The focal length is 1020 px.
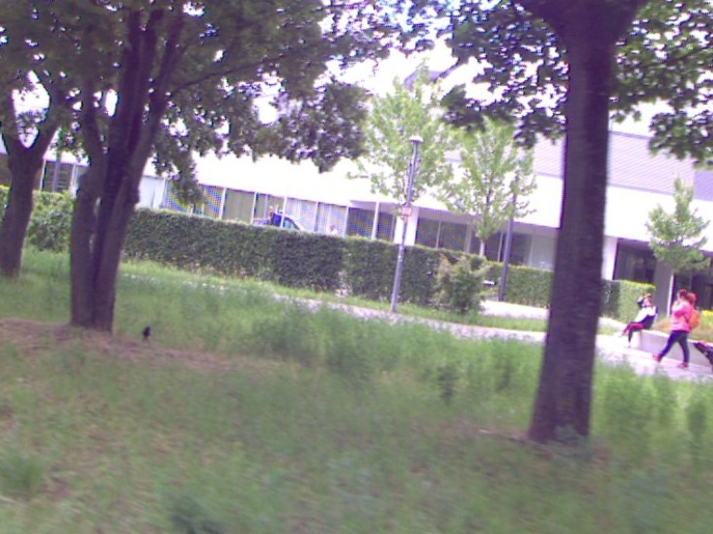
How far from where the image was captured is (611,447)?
7484 millimetres

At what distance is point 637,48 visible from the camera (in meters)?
11.5

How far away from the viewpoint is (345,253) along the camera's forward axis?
2748cm

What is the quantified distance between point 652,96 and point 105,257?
633 cm

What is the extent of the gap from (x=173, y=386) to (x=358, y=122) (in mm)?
6238

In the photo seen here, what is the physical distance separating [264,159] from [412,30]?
2953 millimetres

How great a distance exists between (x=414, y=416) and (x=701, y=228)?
1466 inches

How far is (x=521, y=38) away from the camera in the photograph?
11.8 metres

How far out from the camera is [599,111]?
749 centimetres

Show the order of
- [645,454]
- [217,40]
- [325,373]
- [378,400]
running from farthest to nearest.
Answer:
[325,373]
[217,40]
[378,400]
[645,454]

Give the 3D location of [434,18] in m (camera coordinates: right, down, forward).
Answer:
(0.89, -2.73, 11.56)

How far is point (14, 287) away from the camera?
15.5 metres

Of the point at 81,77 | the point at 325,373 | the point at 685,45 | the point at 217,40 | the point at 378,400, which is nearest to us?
the point at 81,77

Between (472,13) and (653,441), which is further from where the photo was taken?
(472,13)

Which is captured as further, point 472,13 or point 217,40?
point 472,13

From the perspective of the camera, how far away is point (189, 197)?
1758 centimetres

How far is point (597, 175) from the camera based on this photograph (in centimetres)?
751

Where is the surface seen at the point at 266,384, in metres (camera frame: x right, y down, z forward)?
(-0.78, 0.98, 9.00)

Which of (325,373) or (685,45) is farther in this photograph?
(685,45)

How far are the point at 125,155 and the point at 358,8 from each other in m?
2.94

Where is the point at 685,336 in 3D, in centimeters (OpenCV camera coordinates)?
(664, 135, 2054)

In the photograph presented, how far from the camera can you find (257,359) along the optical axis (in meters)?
11.5

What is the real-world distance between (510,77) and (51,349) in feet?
19.2
